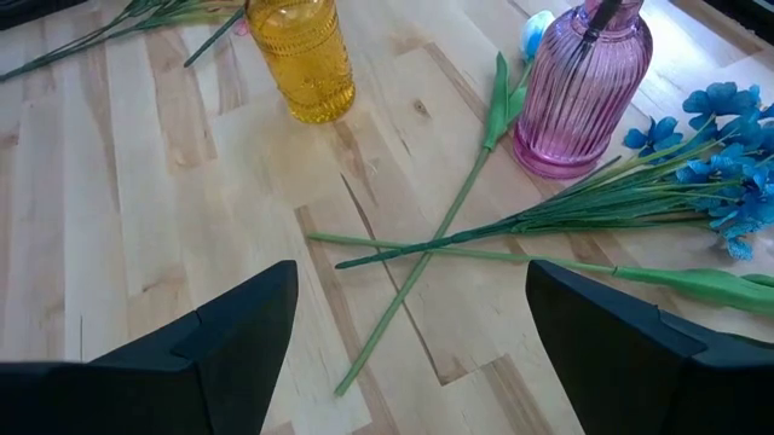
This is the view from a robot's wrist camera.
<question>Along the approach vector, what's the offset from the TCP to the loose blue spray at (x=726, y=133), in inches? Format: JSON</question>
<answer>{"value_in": 6.5}</answer>
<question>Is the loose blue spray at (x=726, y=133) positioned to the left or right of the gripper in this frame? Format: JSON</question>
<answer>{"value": "right"}</answer>
